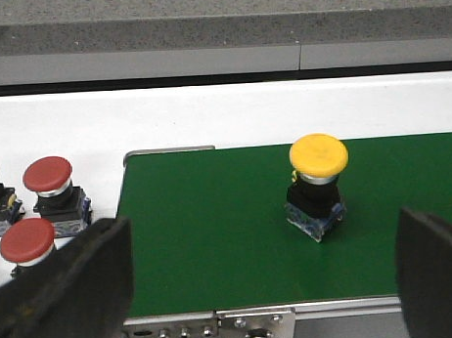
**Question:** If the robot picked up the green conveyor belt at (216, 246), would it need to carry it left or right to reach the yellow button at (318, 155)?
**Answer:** Right.

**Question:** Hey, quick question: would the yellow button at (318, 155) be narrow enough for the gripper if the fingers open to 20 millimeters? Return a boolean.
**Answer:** False

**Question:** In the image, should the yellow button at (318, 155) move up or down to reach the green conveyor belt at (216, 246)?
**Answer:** Down.

